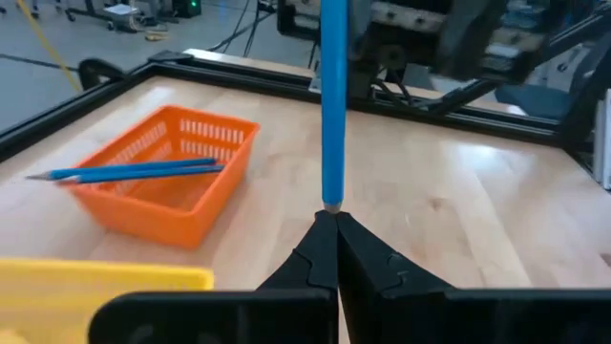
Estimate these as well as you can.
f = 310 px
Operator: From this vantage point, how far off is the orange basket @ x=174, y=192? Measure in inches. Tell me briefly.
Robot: Maybe 12.4 in.
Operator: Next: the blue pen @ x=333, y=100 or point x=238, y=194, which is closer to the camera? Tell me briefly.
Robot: The blue pen @ x=333, y=100, I think.
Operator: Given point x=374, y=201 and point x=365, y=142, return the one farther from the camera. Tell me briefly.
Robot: point x=365, y=142
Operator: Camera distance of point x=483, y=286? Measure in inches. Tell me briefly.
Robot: 10.6 in or so.
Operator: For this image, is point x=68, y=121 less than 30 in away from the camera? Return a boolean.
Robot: True
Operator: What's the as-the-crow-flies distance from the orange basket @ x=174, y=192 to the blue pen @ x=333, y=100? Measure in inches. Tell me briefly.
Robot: Around 10.6 in.
